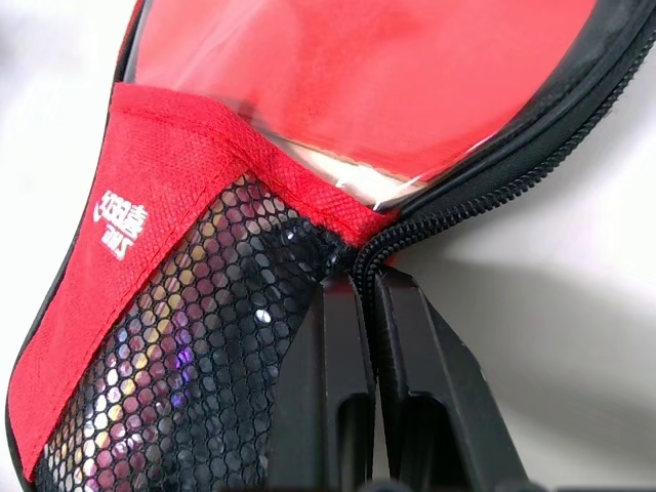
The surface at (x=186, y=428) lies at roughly 94 mm from the camera.
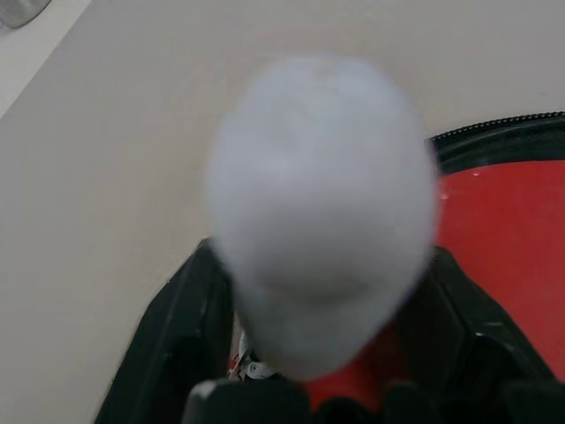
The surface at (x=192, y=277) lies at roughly 70 mm from the camera.
